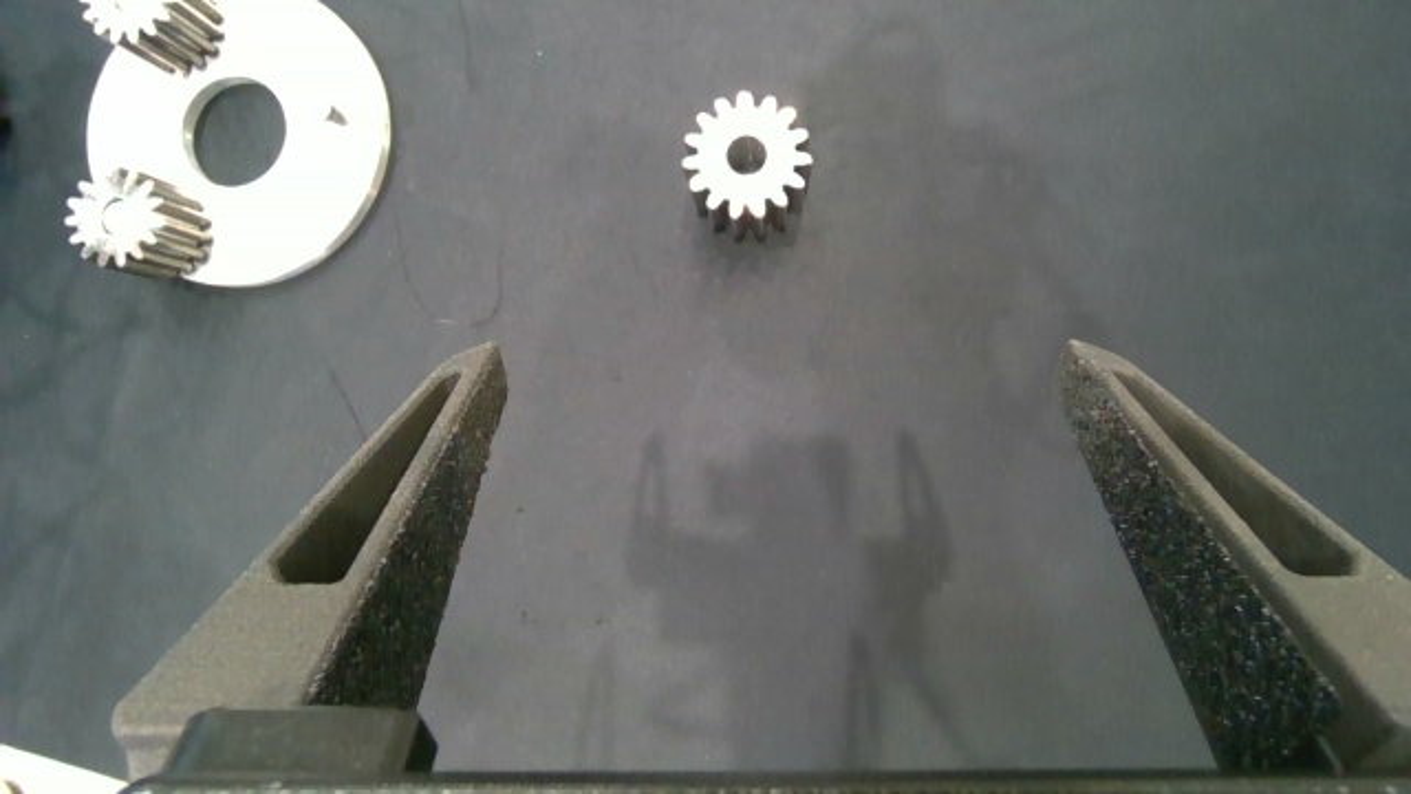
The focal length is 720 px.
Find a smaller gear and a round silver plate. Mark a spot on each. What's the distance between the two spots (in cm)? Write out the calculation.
Smaller gear: at (139, 223), depth ≈ 29.3 cm
Round silver plate: at (287, 217), depth ≈ 31.7 cm
Difference in the image plane ≈ 4.8 cm
Depth difference = 31.7 - 29.3 = 2.4 cm
Straight-line distance = √(difference in the image plane² + depth difference²) = √(4.8² + 2.4²) = 5.4 cm
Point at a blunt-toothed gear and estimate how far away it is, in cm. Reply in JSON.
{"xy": [168, 45], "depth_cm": 30.7}
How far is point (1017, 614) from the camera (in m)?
0.29
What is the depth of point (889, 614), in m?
0.29
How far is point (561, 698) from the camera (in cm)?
30.3
